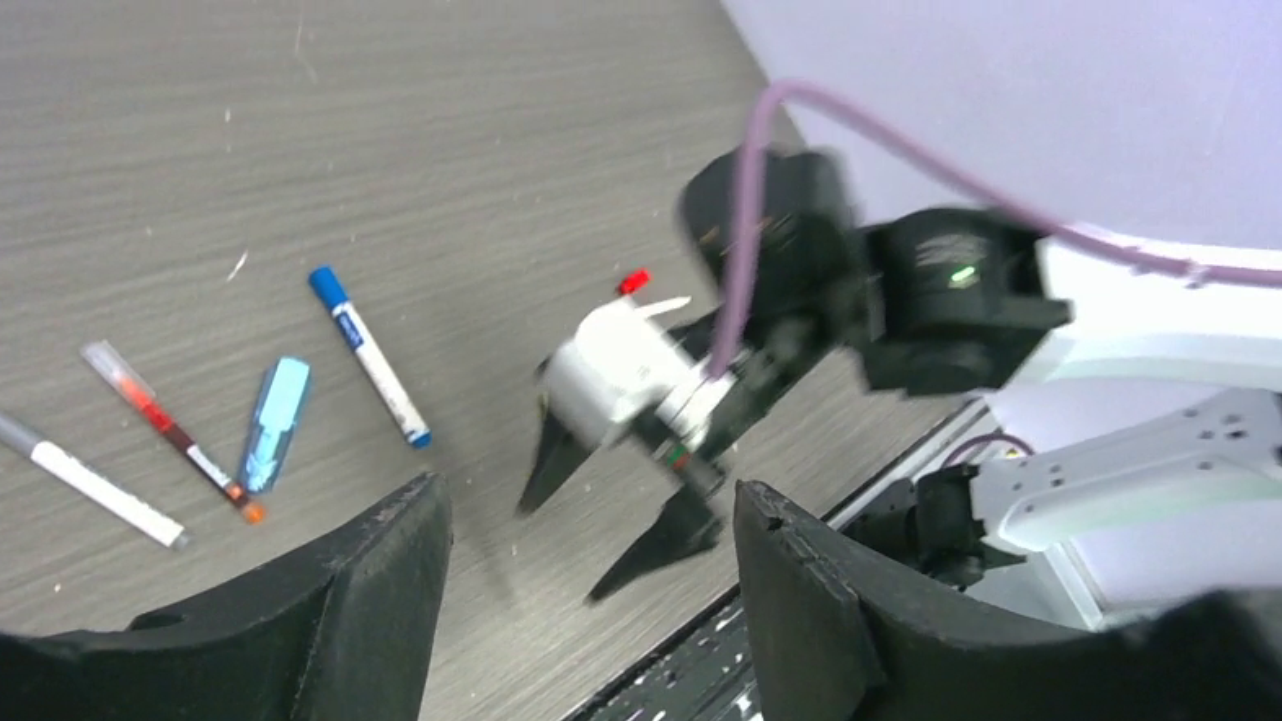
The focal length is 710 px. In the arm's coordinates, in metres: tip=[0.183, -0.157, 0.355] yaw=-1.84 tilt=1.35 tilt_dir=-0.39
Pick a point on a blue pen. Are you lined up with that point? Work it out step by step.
Blue pen: pixel (325, 284)
Spot straight below the gripper: (332, 642)
Offset right in the image ≈ -0.042 m
Offset up in the image ≈ 0.231 m
Image right, in the arm's axes = (cos(yaw), sin(yaw)) = (cos(-1.84), sin(-1.84)) = (-0.266, -0.964)
Image up, in the arm's axes = (-sin(yaw), cos(yaw)) = (0.964, -0.266)
Move = offset right × image right + offset up × image up = -0.042 × (-0.266, -0.964) + 0.231 × (0.964, -0.266) = (0.234, -0.021) m
Target = tip + move = (0.183, -0.157) + (0.234, -0.021) = (0.417, -0.178) m
Distance to move = √(0.234² + (-0.021)²) = 0.235 m
Lined up (within 0.02 m)? 0.235 ≥ 0.02, so no
